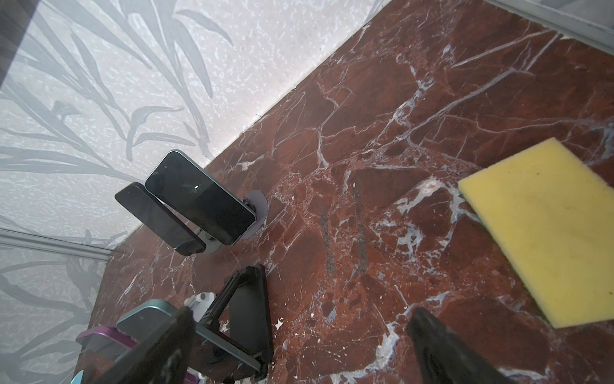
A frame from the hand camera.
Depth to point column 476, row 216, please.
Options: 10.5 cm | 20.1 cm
20.1 cm
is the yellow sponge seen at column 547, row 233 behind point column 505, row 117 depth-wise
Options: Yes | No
No
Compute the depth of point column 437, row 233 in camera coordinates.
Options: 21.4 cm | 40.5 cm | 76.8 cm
21.4 cm
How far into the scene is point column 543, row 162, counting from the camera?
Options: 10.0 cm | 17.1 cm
17.1 cm
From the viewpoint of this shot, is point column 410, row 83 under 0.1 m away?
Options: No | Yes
No
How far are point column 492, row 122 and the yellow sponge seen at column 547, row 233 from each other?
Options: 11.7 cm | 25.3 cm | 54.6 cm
11.7 cm
